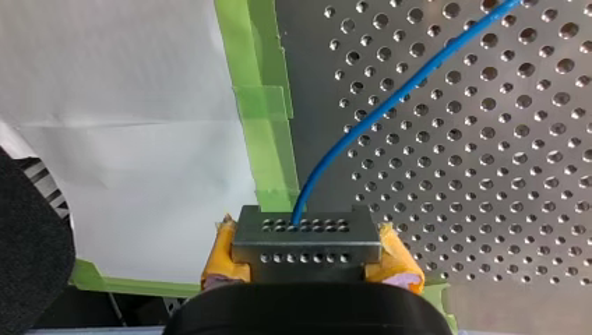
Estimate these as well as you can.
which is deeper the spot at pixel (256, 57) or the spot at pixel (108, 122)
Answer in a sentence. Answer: The more distant is the spot at pixel (108, 122).
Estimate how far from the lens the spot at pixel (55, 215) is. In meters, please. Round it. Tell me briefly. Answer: 0.49 m, roughly.
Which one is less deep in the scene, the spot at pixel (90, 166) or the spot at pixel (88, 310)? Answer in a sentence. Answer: It looks like the spot at pixel (90, 166) is nearer.
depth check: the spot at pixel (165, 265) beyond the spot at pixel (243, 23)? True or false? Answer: true
